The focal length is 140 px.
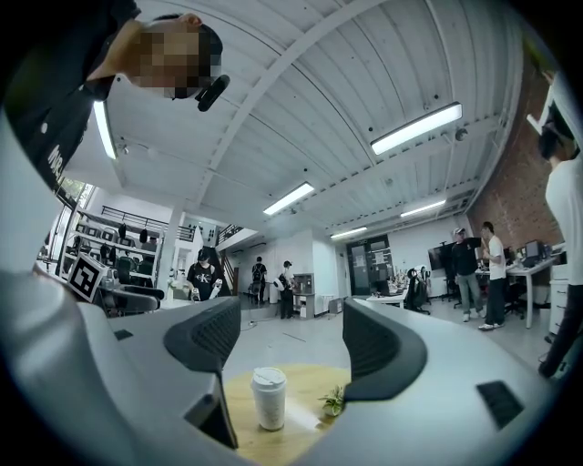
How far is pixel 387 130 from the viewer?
4.607 feet

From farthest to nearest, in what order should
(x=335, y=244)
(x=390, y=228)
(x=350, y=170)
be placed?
(x=335, y=244) → (x=390, y=228) → (x=350, y=170)

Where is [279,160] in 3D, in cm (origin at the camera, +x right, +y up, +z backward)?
(-16.2, 112.8, -206.9)

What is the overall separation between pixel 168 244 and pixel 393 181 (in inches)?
201.15

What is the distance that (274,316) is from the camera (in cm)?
388.4

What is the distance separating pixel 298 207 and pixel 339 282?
3.390 meters

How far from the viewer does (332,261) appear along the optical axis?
4.854 m

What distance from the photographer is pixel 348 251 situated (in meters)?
5.544

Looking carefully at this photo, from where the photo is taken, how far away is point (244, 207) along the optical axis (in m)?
3.493

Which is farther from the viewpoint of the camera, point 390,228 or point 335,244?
point 335,244

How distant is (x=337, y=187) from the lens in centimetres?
260.1

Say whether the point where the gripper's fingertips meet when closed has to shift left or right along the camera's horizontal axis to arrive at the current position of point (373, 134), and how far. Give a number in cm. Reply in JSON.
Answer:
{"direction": "right", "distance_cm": 118.3}

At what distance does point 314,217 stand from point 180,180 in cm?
354.5

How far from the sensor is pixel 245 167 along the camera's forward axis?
7.156 ft

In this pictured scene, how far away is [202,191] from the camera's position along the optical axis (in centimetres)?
244.1

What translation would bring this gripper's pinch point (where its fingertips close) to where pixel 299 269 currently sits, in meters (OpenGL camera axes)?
(0.333, -1.234, -4.300)

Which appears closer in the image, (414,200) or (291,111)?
(291,111)

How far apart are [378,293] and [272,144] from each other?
9.809ft

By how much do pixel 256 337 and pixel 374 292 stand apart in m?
2.428

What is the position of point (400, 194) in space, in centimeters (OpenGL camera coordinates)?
(270.0, 88.7, -276.1)

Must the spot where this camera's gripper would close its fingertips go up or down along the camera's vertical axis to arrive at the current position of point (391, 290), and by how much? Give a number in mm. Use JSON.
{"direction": "down", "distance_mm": 1158}

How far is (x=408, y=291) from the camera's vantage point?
1834mm

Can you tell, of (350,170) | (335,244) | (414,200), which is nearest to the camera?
(350,170)

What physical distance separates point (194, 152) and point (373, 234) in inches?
225.27

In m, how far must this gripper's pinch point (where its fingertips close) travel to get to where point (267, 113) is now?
1.922

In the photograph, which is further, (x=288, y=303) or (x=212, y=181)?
(x=288, y=303)

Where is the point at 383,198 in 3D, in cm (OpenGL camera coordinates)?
(233.8, 79.5, -300.4)
